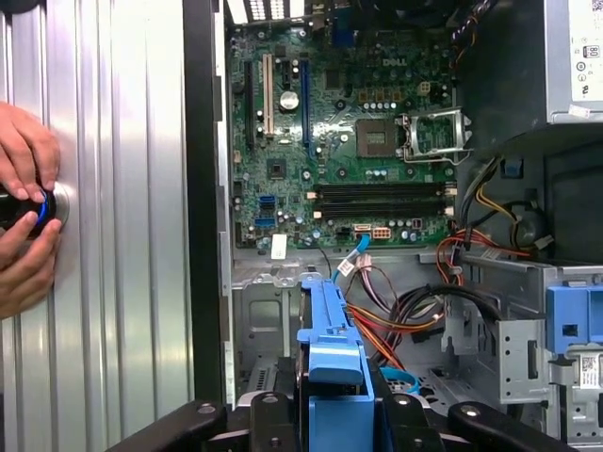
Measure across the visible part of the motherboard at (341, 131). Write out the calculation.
Physical size ≈ 22.9 cm
Edge pixels: (340, 36), (344, 247)
Size in the image = sqrt((344 - 340)^2 + (247 - 36)^2) = 211 px
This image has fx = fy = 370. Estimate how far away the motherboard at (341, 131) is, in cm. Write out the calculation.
Depth = focal length * physical size / size in the image = 370 * 22.9 / 211 = 40.2 cm
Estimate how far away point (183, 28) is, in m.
0.25
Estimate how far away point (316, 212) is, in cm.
38.7
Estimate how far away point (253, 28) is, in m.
0.40
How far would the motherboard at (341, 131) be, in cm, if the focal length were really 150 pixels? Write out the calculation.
Depth = focal length * physical size / size in the image = 150 * 22.9 / 211 = 16.3 cm
